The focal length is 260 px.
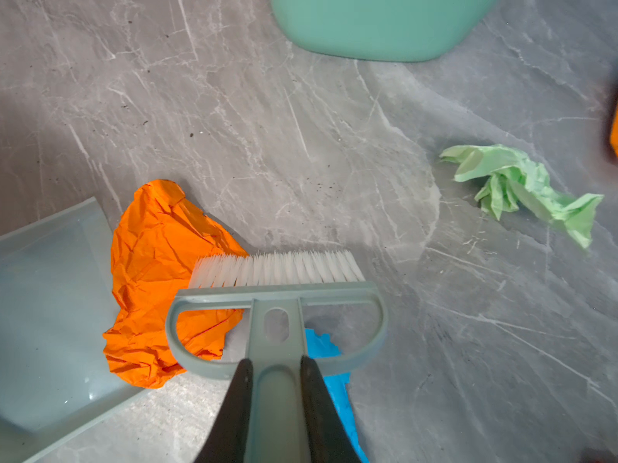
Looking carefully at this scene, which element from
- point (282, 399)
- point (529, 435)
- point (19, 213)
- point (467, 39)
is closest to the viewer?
point (282, 399)

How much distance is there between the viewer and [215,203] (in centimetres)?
19.4

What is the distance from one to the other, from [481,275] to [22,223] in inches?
13.77

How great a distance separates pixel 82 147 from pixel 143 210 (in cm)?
7.9

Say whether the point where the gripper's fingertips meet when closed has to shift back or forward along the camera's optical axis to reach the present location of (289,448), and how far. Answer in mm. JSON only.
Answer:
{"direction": "back", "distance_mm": 34}

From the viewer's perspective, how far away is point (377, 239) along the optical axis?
21.4cm

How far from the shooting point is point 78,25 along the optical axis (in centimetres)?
19.7

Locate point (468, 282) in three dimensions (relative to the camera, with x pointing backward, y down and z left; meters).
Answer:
(-0.222, 0.037, -0.122)

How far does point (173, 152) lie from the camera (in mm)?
194

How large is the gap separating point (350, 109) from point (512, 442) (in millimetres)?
262

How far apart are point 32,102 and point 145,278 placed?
0.560 feet

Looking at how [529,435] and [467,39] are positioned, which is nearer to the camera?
[529,435]

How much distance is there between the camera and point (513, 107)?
26.2 centimetres

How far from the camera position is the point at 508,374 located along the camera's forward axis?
8.46 inches

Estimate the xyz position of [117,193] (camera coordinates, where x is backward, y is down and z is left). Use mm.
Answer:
(-181, -27, 147)

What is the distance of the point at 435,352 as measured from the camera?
0.680 ft

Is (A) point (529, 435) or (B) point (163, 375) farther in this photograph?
(A) point (529, 435)

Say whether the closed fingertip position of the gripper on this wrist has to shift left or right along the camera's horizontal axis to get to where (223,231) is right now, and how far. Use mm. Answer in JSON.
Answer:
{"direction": "left", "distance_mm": 51}

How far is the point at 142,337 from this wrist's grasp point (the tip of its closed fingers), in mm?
111

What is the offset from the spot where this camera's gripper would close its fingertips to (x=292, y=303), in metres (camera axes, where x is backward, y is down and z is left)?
(-0.018, -0.019, -0.005)

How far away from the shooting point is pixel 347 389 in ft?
0.625

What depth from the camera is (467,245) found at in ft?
0.747

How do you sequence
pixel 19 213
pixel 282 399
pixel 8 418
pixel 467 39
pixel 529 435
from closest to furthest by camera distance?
pixel 282 399
pixel 8 418
pixel 19 213
pixel 529 435
pixel 467 39

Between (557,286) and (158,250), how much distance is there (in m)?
0.307

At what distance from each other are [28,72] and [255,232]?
0.226 meters

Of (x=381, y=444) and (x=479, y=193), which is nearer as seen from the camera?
(x=381, y=444)

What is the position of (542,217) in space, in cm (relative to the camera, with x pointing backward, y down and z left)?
(-20.0, -0.9, -15.8)
